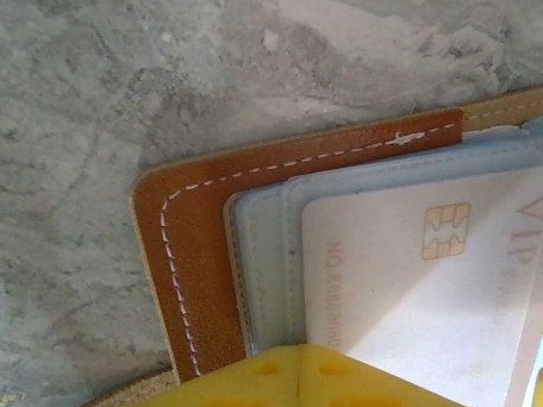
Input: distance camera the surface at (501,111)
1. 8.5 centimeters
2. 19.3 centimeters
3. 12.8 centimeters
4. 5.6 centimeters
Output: 1
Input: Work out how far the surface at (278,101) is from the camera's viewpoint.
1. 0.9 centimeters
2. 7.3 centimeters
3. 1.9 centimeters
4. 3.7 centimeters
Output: 2
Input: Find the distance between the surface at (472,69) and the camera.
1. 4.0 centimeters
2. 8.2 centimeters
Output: 2
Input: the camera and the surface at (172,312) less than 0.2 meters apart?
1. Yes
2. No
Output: 1
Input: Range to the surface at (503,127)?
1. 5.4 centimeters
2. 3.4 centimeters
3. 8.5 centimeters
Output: 3
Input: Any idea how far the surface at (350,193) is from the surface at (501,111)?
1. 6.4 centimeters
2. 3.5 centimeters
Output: 2
